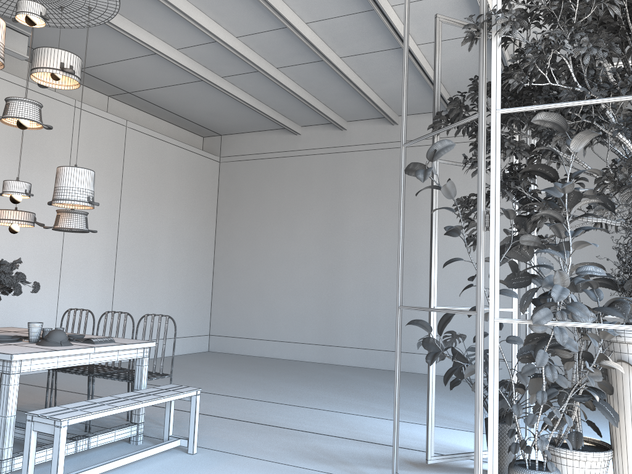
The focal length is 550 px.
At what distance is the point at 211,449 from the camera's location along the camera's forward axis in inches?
167

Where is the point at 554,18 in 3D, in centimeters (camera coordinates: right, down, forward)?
(151, -138, 346)

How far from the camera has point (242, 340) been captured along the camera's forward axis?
10.4 m

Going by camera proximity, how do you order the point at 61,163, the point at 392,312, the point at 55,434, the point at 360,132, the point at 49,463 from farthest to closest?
the point at 360,132, the point at 392,312, the point at 61,163, the point at 49,463, the point at 55,434

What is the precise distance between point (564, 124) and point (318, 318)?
24.3ft

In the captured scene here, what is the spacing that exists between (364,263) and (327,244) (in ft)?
2.59

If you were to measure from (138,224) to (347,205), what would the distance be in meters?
3.57

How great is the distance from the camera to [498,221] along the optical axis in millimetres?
2899

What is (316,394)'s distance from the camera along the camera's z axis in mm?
6687

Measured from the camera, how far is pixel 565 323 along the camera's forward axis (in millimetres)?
2701

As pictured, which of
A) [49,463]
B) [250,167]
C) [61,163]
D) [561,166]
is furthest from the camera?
[250,167]

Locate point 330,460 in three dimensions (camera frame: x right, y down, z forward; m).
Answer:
(0.11, 1.66, 4.08)

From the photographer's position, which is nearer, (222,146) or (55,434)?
(55,434)

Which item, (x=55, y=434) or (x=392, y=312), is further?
(x=392, y=312)

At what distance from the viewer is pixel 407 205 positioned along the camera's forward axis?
30.3 ft

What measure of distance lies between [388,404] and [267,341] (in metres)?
4.27

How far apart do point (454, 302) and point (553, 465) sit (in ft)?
18.5

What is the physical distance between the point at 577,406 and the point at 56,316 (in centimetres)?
680

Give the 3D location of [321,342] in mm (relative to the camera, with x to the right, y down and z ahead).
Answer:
(103, 1866, 9649)

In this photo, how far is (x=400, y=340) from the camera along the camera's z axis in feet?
11.8

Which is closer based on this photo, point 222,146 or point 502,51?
point 502,51

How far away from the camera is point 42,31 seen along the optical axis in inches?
269

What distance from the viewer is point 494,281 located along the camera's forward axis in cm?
286
